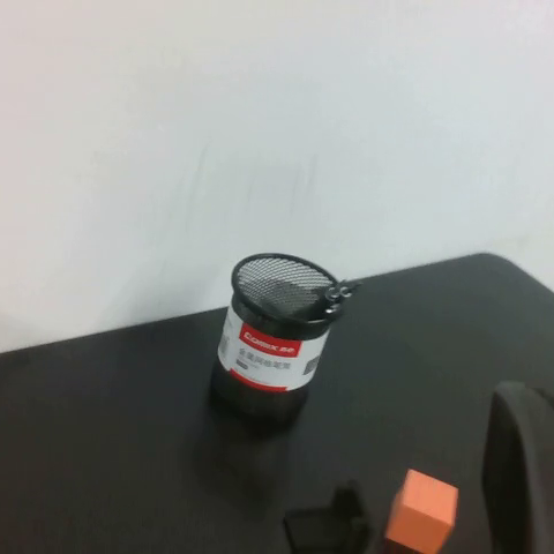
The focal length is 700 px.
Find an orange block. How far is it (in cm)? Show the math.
Location: (420, 513)
Opposite edges: (394, 501), (452, 526)
Size in the image = sqrt((452 - 394)^2 + (526 - 501)^2) = 63 px
Real size ≈ 4.1 cm
Depth = focal length * real size / size in the image = 700 * 4.1 / 63 = 45.6 cm
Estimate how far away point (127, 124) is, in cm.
48.4
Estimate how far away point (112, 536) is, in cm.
43.1
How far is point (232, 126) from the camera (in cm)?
53.5
